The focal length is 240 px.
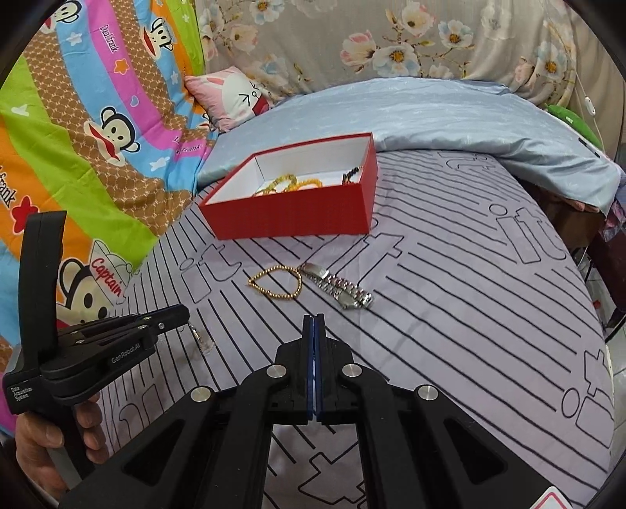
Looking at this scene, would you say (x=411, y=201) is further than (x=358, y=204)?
Yes

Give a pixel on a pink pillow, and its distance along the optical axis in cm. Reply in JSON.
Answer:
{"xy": [234, 93], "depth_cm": 84.1}

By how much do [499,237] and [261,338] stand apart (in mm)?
272

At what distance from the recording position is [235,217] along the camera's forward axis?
306 mm

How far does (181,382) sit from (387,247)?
0.258 meters

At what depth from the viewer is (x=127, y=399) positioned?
0.616ft

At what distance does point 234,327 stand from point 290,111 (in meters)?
0.881

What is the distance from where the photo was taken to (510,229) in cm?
21.1

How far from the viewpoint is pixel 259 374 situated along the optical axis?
0.075 metres

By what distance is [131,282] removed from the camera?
0.344m

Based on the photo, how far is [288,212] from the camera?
277 mm

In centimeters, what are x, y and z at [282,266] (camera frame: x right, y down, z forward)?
(-3.5, 0.3, 27.1)

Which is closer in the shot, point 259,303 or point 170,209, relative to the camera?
point 259,303

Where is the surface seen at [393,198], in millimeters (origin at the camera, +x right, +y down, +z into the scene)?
(105, -87, 305)

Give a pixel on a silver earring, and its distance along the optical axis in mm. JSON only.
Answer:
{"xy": [201, 338], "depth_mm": 232}

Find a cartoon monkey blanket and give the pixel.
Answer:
(98,129)

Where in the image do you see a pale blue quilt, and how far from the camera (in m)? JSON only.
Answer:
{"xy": [449, 117], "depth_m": 0.446}

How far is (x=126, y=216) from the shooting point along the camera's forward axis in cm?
41.9

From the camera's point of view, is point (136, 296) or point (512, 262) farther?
point (136, 296)

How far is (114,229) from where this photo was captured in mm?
363

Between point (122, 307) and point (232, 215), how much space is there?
252 millimetres
